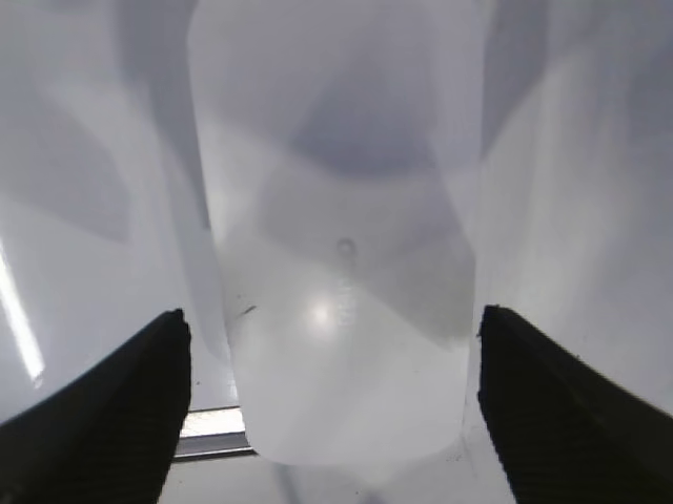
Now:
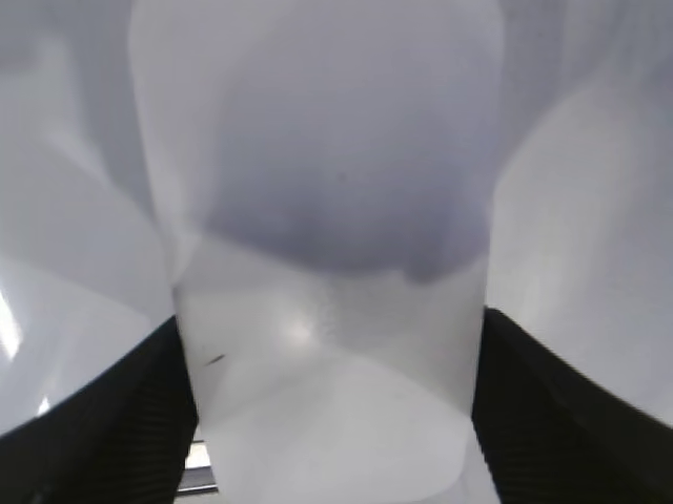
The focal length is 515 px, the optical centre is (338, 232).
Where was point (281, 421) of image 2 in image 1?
[310, 363]
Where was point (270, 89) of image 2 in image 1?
[305, 76]
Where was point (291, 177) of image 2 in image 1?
[320, 147]
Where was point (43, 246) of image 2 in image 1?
[109, 222]
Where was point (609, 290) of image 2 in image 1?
[603, 270]
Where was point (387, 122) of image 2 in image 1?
[397, 101]
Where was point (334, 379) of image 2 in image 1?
[355, 324]
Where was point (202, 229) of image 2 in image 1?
[249, 190]
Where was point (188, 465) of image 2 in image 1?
[224, 427]
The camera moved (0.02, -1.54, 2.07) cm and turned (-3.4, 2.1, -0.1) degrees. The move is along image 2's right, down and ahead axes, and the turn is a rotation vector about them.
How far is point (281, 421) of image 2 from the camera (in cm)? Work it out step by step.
Match in image 1: (310, 363)
Lens distortion: small
Without the rotation = (310, 363) rotated by (3.4, -2.1, 0.1) degrees = (291, 331)
Shift in y = 331 - 421 = -90 px
Pixels from centre = 331 - 232 = 99 px
Depth = (focal length · move down - pixels from centre · move ahead) / shift = (515 · (-1.54) - 99 · 2.07) / (-90) = (-793.1 - 204.93) / (-90) = -998.03 / (-90) = 11.1 cm
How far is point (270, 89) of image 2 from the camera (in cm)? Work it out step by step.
Match in image 1: (305, 76)
Lens distortion: small
Without the rotation = (305, 76) rotated by (3.4, -2.1, 0.1) degrees = (285, 41)
Shift in y = 41 - 89 = -48 px
Pixels from centre = 41 - 232 = -191 px
Depth = (focal length · move down - pixels from centre · move ahead) / shift = (515 · (-1.54) - (-191) · 2.07) / (-48) = (-793.1 - (-395.37)) / (-48) = -397.73 / (-48) = 8.3 cm
